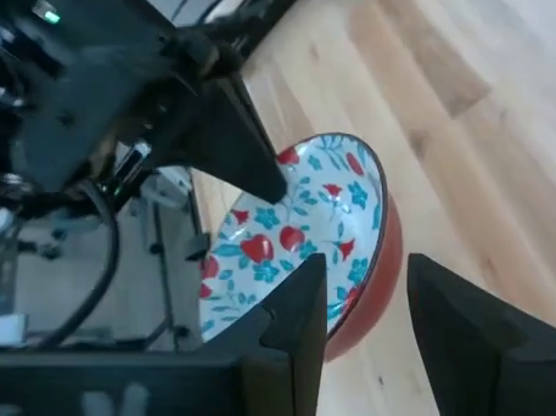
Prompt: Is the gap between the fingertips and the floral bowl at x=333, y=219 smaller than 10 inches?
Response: Yes

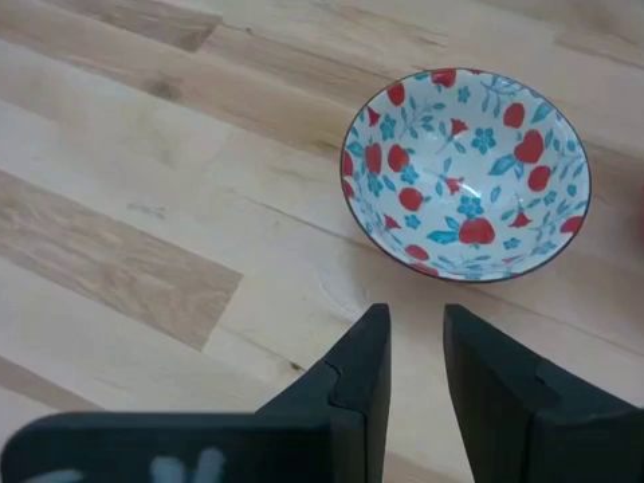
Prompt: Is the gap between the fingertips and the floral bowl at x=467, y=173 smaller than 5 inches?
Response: No

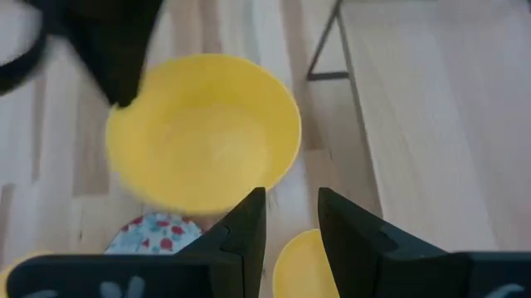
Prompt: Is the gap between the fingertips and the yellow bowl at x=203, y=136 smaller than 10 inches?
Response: Yes

